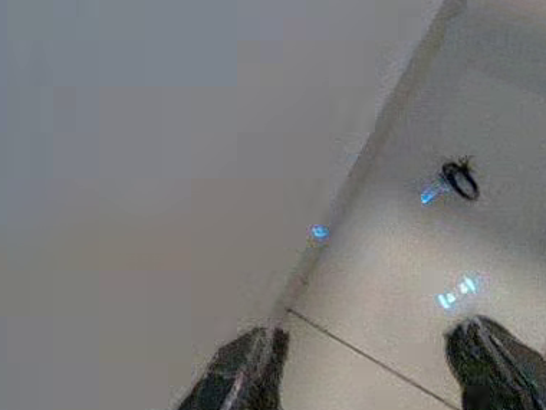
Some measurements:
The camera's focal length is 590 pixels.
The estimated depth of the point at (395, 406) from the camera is 65.9 cm.
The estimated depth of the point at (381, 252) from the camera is 67.8 cm.
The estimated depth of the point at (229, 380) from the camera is 8.8 cm.
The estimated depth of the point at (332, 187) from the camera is 56.7 cm.
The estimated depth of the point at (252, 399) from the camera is 8.9 cm.
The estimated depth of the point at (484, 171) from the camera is 66.2 cm.
